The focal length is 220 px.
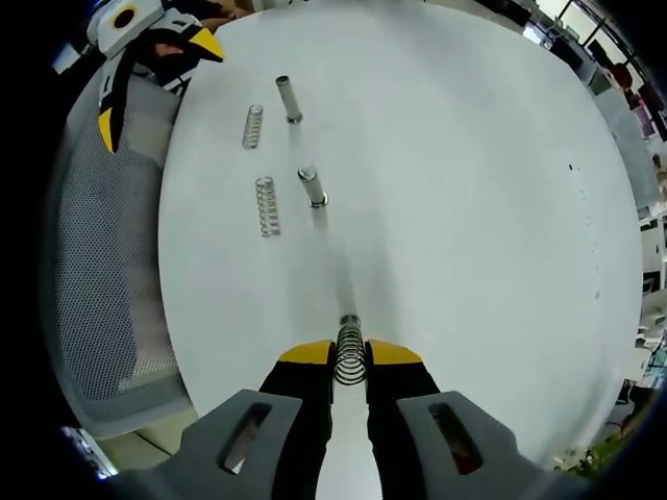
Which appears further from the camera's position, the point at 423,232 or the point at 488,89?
the point at 488,89

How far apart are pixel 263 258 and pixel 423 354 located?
6.34 inches

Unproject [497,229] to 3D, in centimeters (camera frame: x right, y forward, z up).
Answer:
(15.2, 17.7, 1.7)

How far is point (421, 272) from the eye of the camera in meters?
0.17

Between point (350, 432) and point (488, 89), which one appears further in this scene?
point (488, 89)

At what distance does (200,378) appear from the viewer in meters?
0.17

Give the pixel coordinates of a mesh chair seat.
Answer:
(115, 260)

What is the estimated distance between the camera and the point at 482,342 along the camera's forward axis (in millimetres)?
164

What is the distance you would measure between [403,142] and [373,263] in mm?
120

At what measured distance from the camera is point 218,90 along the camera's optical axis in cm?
21.2

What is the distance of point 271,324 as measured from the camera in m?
0.17

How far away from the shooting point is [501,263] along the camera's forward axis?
0.17 metres

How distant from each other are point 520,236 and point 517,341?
0.363ft

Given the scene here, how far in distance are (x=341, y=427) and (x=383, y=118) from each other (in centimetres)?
30.7

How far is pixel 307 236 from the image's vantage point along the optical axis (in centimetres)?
18.1

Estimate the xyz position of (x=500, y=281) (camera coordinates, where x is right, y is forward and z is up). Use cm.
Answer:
(15.2, 17.1, -3.4)

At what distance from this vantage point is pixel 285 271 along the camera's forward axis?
178mm
